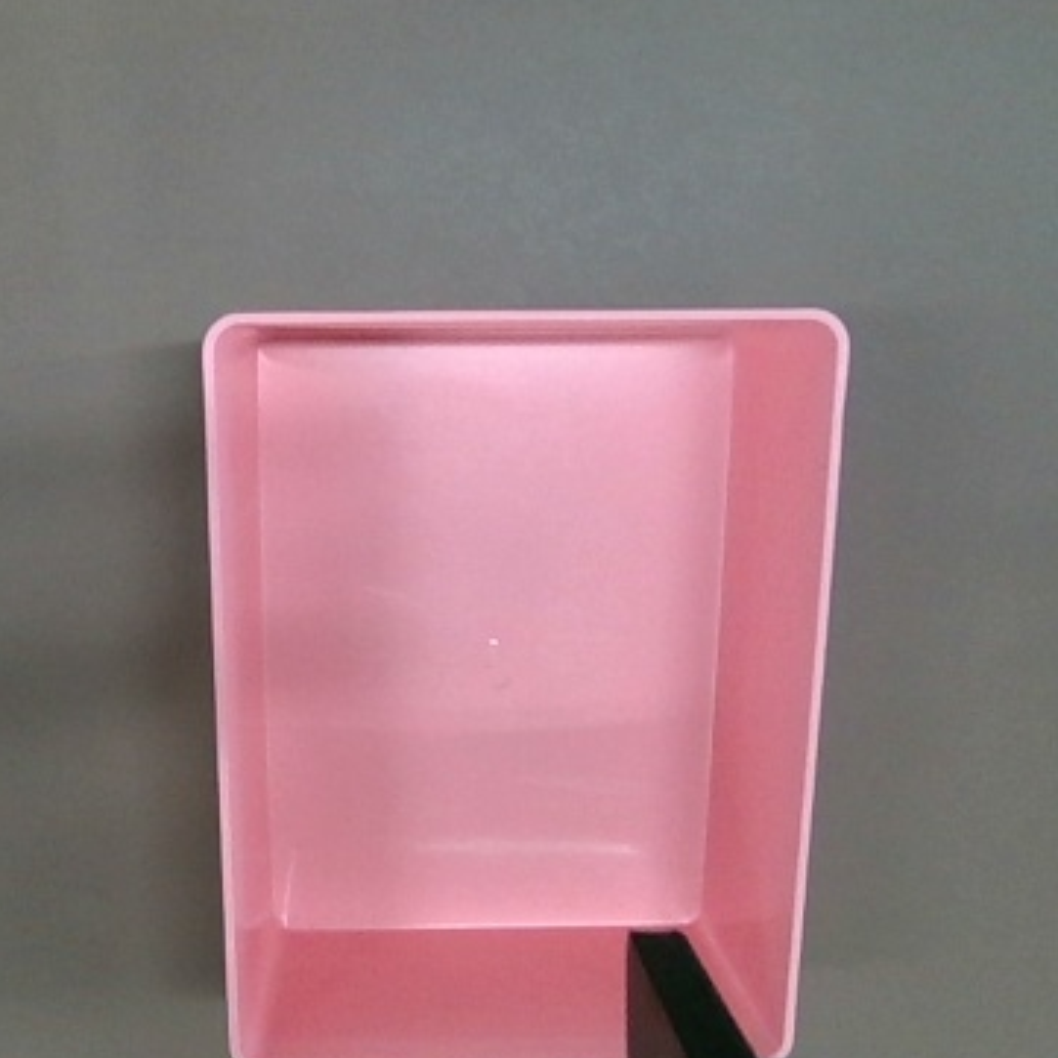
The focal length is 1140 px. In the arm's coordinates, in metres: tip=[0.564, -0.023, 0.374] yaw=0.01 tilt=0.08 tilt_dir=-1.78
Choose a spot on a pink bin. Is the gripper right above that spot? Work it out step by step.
Pink bin: pixel (520, 543)
Spot straight below the gripper: (349, 514)
Error right in the picture ≈ 0.081 m
Error up in the picture ≈ -0.015 m
Picture right, in the arm's axes = (cos(yaw), sin(yaw)) = (cos(0.01), sin(0.01)) = (1.000, 0.010)
Picture up, in the arm's axes = (-sin(yaw), cos(yaw)) = (-0.010, 1.000)
Move = error right * picture right + error up * picture up = 0.081 * (1.000, 0.010) + (-0.015) * (-0.010, 1.000) = (0.081, -0.014) m
Goal = tip + move = (0.564, -0.023) + (0.081, -0.014) = (0.645, -0.037) m
Distance to move = sqrt(0.081^2 + (-0.014)^2) = 0.082 m
Lined up (within 0.02 m)? 0.082 >= 0.02, so no
